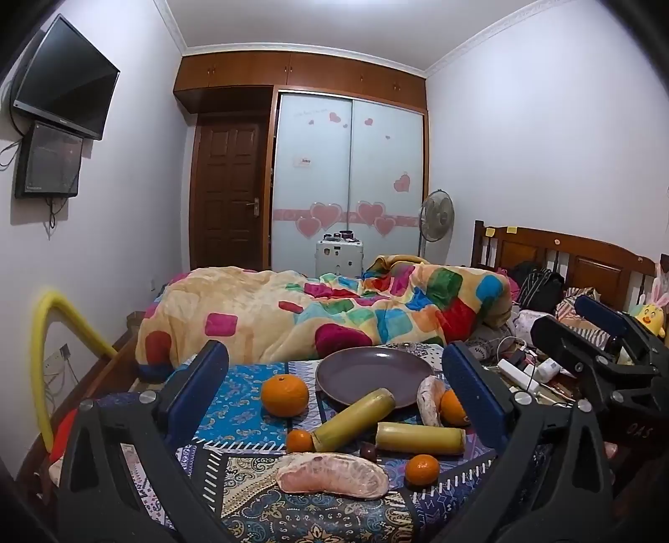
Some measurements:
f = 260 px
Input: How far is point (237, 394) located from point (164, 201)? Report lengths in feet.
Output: The 3D distance between point (237, 394) and point (164, 201) comes to 7.8 ft.
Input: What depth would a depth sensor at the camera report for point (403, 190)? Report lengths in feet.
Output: From the lens, point (403, 190) is about 7.7 ft away.
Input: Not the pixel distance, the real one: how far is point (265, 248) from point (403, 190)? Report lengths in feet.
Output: Going straight from point (265, 248) to point (403, 190) covers 4.6 ft.
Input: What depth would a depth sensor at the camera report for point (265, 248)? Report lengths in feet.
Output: The camera sees point (265, 248) at a depth of 7.1 ft.
